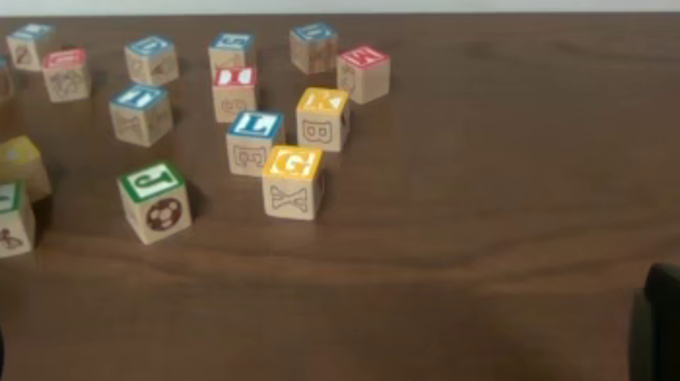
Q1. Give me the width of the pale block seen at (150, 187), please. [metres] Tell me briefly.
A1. Around 0.036 m, I'd say.

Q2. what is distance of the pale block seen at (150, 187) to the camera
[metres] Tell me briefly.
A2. 0.345 m.

